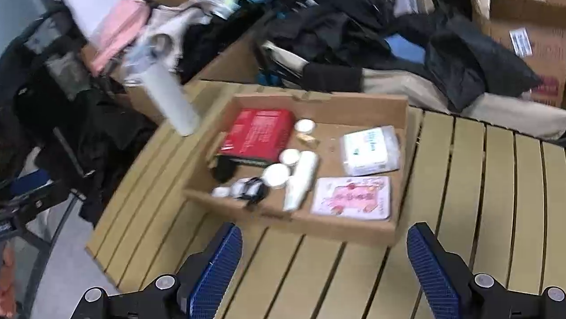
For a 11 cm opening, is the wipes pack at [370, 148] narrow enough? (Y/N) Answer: Y
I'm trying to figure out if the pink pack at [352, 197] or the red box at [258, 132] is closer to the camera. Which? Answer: pink pack
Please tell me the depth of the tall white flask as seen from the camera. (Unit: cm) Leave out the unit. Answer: 48.4
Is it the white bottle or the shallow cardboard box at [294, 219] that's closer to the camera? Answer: shallow cardboard box
